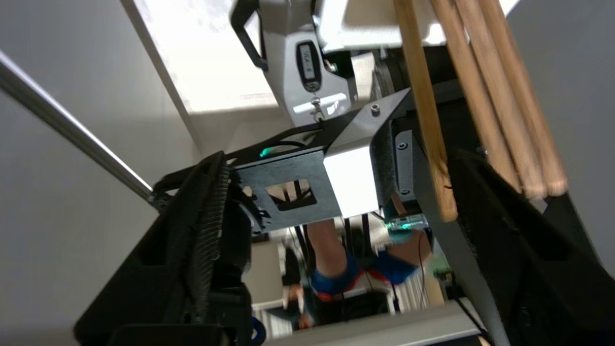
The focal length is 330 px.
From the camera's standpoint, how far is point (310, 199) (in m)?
0.423

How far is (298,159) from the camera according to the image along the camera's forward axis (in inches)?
14.46

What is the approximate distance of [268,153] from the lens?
375mm

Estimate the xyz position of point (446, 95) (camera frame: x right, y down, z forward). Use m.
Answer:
(0.145, -0.081, 0.343)

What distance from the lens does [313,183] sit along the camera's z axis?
0.392m

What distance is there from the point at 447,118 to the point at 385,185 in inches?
4.43

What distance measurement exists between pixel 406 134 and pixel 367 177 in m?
0.069

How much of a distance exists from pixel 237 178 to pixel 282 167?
57mm

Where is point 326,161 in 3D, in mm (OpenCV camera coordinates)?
(20, -12, 364)

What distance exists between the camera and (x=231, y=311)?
345 millimetres

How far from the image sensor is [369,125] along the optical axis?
35.0cm

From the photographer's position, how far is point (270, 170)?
381mm

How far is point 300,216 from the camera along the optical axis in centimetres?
43.8

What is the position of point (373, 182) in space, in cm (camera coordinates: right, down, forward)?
(7.7, 1.2, 39.2)

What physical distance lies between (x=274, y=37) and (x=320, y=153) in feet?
1.046

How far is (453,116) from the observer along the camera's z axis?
0.330 metres
